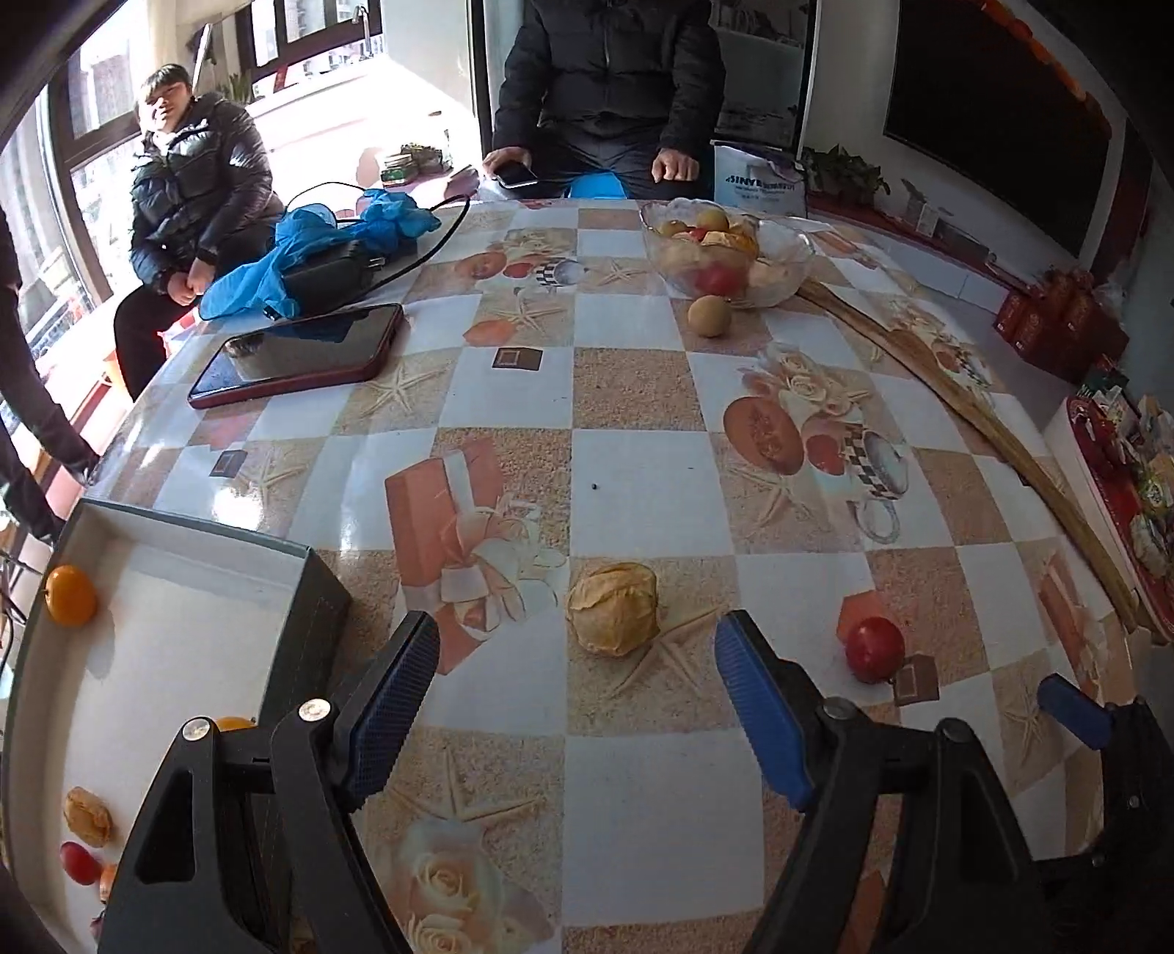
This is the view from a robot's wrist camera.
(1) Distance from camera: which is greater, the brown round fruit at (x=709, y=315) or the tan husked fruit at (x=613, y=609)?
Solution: brown round fruit
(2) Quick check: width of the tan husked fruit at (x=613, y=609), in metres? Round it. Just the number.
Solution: 0.03
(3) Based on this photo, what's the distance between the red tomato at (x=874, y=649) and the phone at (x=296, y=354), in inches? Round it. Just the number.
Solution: 13
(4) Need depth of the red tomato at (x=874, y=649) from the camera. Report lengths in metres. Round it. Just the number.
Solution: 0.13
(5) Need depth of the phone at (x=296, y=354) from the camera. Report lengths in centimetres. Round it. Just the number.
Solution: 24
